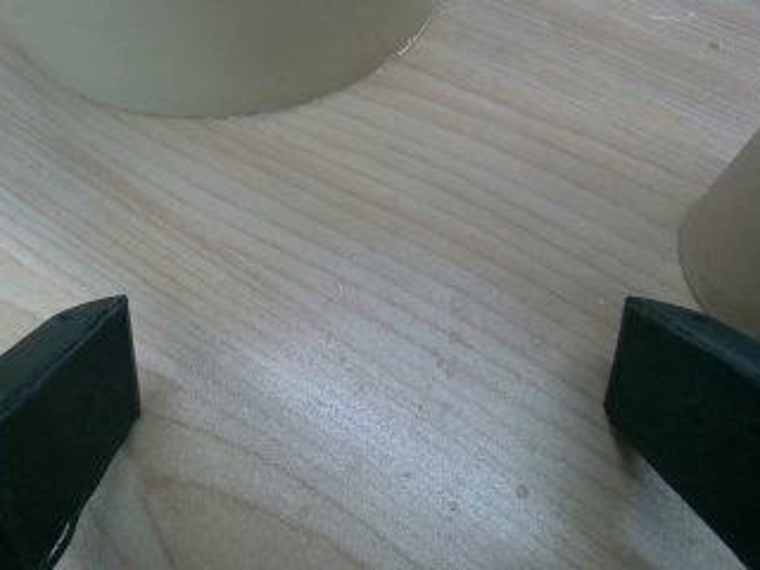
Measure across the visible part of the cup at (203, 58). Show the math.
Real size ≈ 9.4 cm
Endpoints: (32, 58), (388, 58)
Size in pixels = 388 - 32 = 356 px
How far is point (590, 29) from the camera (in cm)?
14.8
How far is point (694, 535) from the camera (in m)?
0.089
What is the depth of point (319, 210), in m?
0.120
